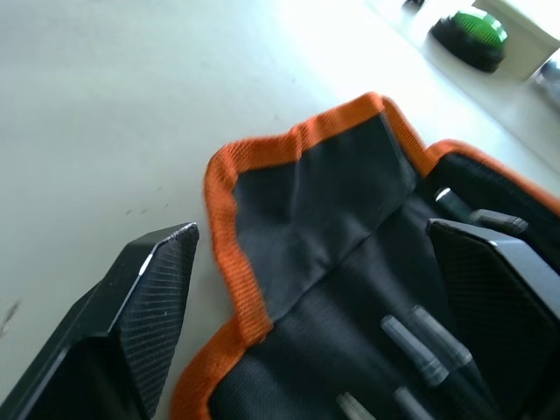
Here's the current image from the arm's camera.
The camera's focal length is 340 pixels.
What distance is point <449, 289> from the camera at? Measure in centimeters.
9.0 cm
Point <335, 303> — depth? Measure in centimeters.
11.7 cm
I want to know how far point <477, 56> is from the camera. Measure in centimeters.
32.6 cm
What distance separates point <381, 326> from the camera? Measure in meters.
0.118 m
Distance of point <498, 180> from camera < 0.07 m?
nope
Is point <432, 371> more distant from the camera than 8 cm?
yep
